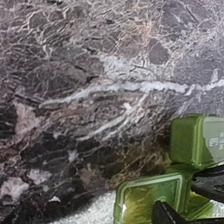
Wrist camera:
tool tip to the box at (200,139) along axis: 22 millimetres.
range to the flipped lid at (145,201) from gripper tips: 26 millimetres.
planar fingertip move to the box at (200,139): Right: 57 millimetres, then up: 28 millimetres.
